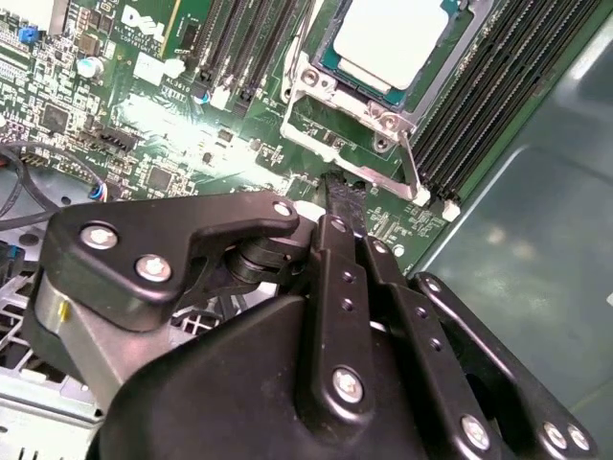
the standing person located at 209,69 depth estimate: standing person not found
